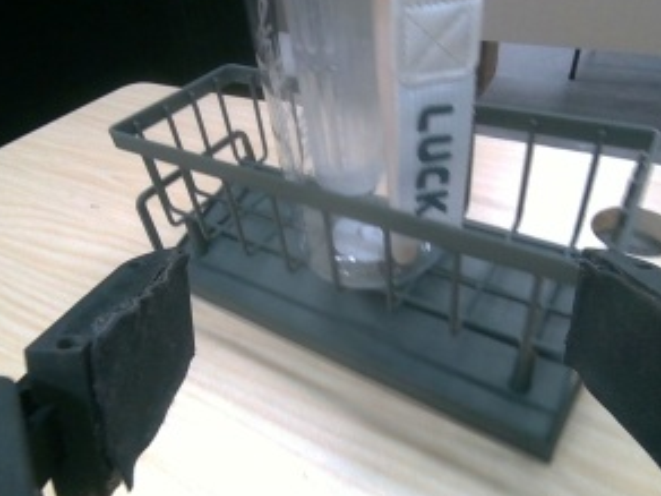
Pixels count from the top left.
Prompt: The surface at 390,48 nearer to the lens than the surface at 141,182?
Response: Yep

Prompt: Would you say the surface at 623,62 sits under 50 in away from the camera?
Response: Nope

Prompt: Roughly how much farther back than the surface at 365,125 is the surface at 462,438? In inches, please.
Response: 1.8 in

